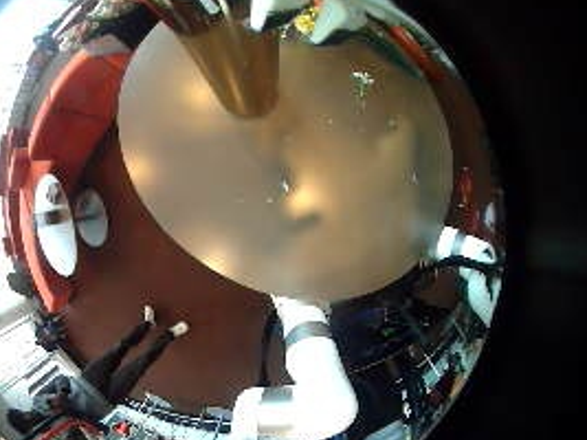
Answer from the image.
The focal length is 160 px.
How far would I have to move to get from the spot at (203, 161) to the spot at (227, 232) in a straight line? In inches, please.
Answer: 5.5 inches
Tell me if the spot at (203, 161) is nearer to the camera than 6 inches. Return a boolean.
Answer: false
From where this photo was taken, how far away is the spot at (339, 306)? In inches, please.
Answer: 17.4 inches
Quick one: the spot at (152, 97) nearer the lens than the spot at (86, 172)? Return a boolean.
Answer: true
Quick sanity check: the spot at (176, 124) more than 4 inches out from the camera? Return a boolean.
Answer: true
